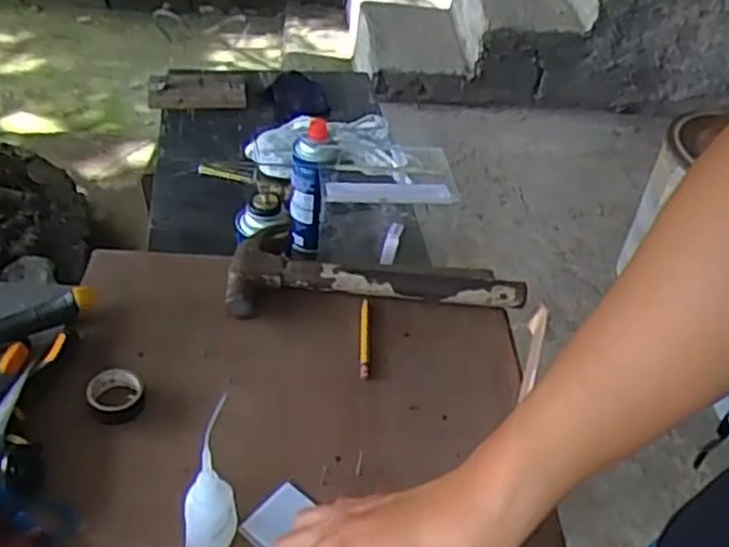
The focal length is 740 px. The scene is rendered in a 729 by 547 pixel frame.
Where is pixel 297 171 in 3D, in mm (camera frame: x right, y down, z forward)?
(-91, -139, 1007)

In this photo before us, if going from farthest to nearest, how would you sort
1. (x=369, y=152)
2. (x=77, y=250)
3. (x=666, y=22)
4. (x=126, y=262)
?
(x=666, y=22), (x=77, y=250), (x=369, y=152), (x=126, y=262)

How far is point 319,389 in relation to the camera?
653 millimetres

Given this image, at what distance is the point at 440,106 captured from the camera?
264.8cm

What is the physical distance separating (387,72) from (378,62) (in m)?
0.073

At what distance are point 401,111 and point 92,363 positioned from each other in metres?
2.104

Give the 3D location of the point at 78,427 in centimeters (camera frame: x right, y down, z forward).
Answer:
(-23.0, 12.4, 59.4)

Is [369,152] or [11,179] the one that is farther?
[11,179]

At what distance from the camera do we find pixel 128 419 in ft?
1.996

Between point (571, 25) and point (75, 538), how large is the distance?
8.321 ft

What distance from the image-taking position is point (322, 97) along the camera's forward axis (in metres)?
1.390

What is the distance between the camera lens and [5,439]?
0.551 meters

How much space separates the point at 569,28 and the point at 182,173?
6.216ft

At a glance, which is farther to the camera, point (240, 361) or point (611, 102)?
point (611, 102)

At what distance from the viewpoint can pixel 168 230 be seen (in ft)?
3.544

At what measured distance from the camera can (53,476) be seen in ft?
1.805

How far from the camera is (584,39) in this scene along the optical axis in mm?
2567

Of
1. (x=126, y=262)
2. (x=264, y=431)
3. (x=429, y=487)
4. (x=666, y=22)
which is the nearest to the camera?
(x=429, y=487)

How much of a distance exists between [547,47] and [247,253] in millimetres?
2187

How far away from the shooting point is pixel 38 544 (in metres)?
0.495

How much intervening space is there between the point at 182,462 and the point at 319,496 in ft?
0.370

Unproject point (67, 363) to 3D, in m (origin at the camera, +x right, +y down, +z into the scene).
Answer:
(-0.258, 0.079, 0.643)
